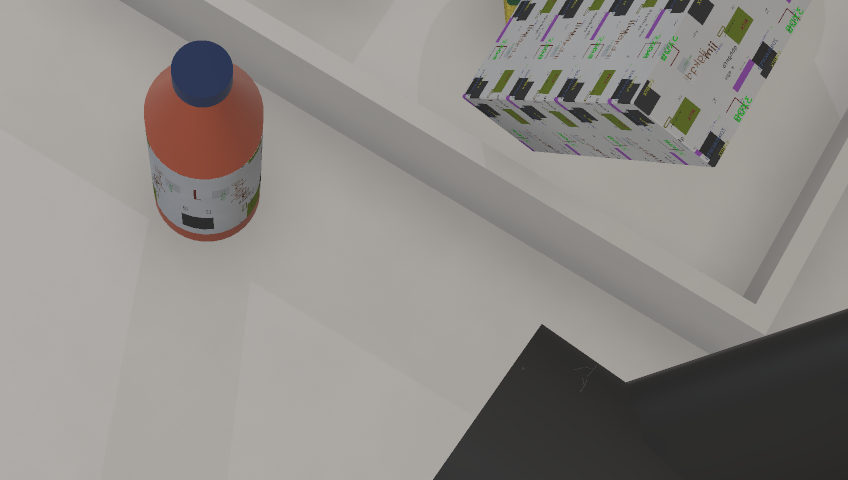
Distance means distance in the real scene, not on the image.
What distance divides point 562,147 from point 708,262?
135mm

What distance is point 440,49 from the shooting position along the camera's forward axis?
1.075 meters

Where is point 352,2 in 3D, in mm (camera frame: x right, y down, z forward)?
(-43, -144, 1078)

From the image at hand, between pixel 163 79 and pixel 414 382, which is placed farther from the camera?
pixel 414 382

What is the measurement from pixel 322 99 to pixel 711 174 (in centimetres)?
24.0

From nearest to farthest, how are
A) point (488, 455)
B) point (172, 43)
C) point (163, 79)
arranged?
point (488, 455) < point (163, 79) < point (172, 43)

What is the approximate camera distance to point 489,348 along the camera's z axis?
1.027 metres

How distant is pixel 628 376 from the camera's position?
103.1 cm

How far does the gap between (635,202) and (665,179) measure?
24 millimetres

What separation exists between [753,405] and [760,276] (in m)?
0.360

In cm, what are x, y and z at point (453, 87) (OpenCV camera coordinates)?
(1.8, -9.2, 106.9)

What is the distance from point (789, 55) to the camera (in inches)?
43.23

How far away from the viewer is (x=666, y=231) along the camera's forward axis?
1.056m

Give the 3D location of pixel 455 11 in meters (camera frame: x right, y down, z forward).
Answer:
(0.019, -0.140, 1.083)

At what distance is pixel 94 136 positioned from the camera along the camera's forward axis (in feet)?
3.411

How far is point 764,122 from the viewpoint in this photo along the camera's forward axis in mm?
1083

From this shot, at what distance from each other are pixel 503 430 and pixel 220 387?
37.0 centimetres

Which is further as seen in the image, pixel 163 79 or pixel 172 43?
pixel 172 43

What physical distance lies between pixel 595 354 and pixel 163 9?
323 mm

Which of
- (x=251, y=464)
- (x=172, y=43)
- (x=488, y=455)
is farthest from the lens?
(x=172, y=43)

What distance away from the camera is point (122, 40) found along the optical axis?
1.059 m

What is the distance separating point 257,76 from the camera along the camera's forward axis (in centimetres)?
105.0
